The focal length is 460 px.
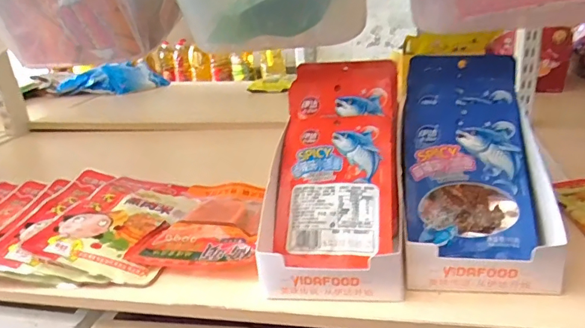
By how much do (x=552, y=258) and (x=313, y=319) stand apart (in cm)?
19.5

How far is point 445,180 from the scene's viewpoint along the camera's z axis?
1.473ft

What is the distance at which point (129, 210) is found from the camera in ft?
1.758

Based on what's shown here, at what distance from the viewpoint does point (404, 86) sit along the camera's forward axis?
508 mm

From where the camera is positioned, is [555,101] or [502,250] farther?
[555,101]

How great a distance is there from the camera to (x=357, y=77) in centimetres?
50.4

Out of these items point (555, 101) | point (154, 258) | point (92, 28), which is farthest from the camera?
point (555, 101)

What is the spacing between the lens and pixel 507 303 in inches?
14.39

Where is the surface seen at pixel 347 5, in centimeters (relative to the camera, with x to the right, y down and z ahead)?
(4.8, -13.7, 39.4)

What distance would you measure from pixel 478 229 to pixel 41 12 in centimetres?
45.1

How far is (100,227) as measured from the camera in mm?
499

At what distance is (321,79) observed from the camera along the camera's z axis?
0.514 m

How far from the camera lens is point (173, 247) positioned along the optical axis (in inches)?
18.91

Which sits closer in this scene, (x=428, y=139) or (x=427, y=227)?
(x=427, y=227)

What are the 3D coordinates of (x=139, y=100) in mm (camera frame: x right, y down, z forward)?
(-398, -166, 1190)

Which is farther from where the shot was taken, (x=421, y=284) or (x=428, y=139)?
(x=428, y=139)

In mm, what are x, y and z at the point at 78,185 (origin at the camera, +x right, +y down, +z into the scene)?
(-283, 29, 602)

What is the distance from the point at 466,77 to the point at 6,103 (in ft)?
3.013

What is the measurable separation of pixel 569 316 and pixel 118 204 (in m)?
0.472

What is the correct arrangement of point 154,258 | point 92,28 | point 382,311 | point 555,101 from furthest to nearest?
point 555,101
point 154,258
point 92,28
point 382,311

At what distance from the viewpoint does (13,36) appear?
45.9cm

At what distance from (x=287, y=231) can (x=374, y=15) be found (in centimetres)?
168.2

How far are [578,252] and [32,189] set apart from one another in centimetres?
66.6
